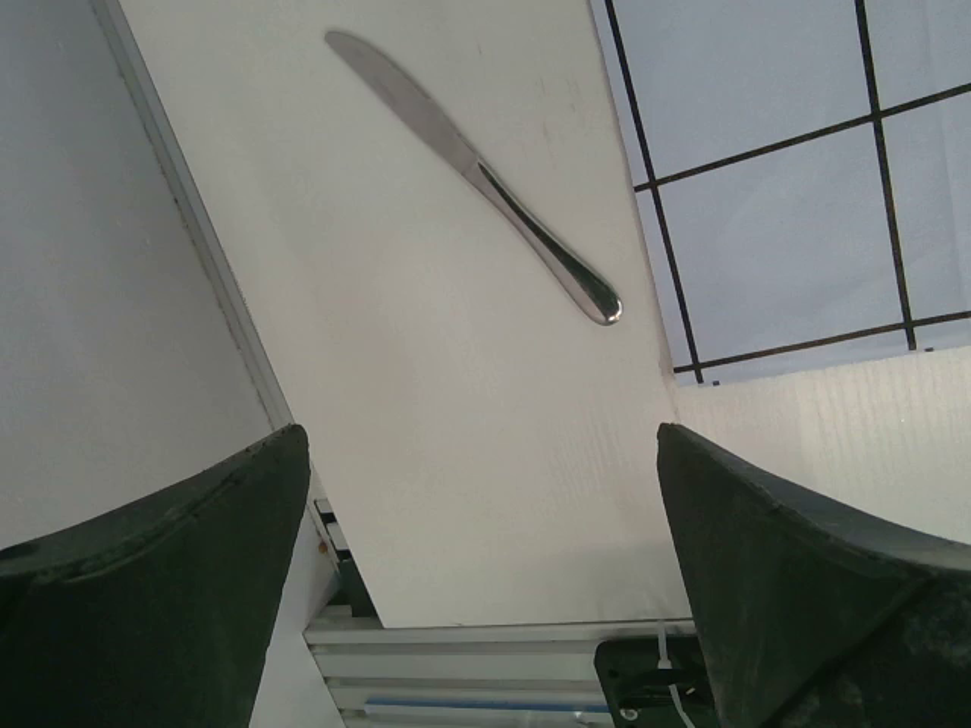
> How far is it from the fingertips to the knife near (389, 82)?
0.20 m.
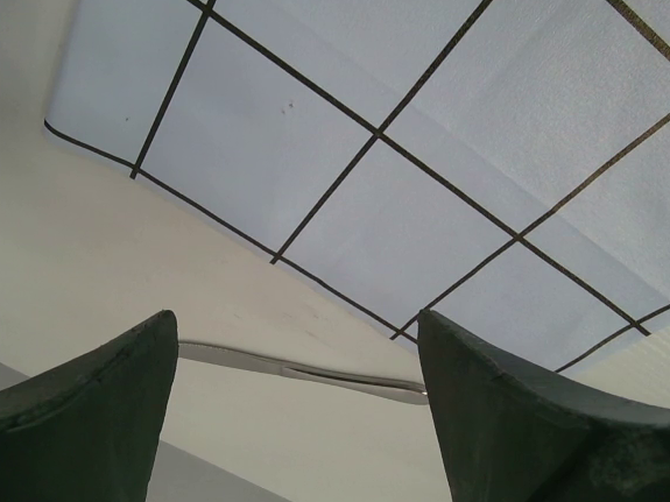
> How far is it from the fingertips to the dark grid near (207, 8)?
0.12 m.
